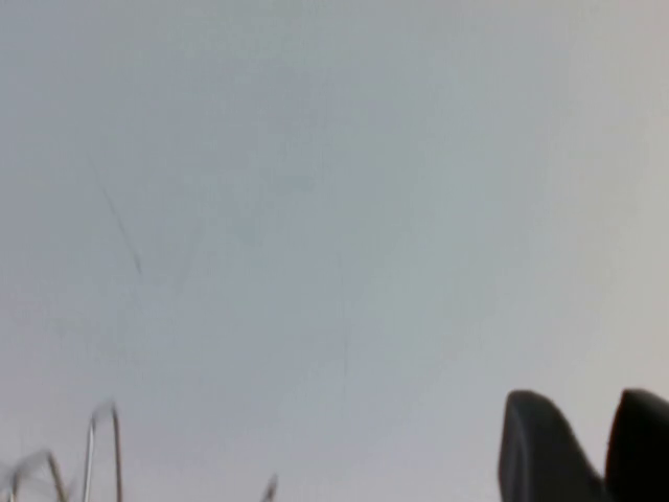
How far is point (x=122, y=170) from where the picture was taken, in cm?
39 cm.
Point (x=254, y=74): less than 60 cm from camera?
Yes.
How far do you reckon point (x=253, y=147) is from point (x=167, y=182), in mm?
57 mm.
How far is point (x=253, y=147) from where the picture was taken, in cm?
40 cm.
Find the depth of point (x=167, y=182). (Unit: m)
0.39 m.
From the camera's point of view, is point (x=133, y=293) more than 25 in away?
No.
